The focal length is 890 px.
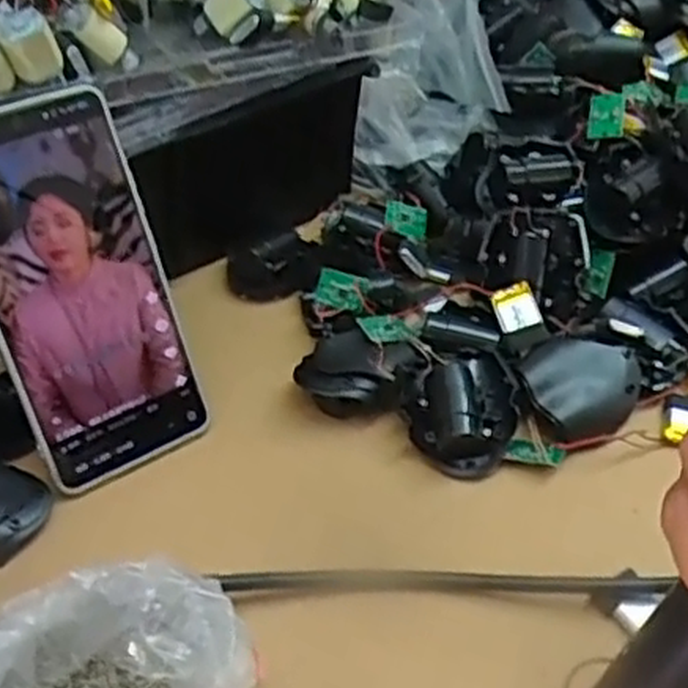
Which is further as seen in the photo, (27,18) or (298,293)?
(298,293)

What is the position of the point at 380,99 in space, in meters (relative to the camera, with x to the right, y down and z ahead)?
(0.023, -0.157, 0.571)

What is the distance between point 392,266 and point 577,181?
112mm

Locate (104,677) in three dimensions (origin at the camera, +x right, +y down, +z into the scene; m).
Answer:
(-0.088, 0.122, 0.325)

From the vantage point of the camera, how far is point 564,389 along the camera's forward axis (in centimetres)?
41.9

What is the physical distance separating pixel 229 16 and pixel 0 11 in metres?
0.110

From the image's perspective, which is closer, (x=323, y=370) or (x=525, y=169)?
(x=323, y=370)

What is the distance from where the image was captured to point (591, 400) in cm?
42.2

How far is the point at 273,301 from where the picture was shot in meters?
0.499

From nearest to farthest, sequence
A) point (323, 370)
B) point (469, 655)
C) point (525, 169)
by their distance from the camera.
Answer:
point (469, 655)
point (323, 370)
point (525, 169)

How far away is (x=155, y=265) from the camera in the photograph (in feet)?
1.308

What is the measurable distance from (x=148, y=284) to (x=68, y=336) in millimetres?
43

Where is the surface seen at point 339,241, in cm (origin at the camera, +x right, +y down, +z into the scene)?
(-0.3, -6.0, 52.3)

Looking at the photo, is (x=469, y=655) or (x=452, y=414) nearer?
(x=469, y=655)

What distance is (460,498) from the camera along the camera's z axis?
40.7 cm

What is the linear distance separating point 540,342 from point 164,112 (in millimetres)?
218

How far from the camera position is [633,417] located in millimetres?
443

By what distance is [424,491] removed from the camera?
16.16 inches

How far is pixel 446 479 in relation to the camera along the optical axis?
410 millimetres

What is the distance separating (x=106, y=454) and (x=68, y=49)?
178mm

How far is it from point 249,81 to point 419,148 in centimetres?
17.2

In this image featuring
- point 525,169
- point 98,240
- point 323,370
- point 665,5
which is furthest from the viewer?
point 665,5

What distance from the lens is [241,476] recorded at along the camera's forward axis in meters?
0.412
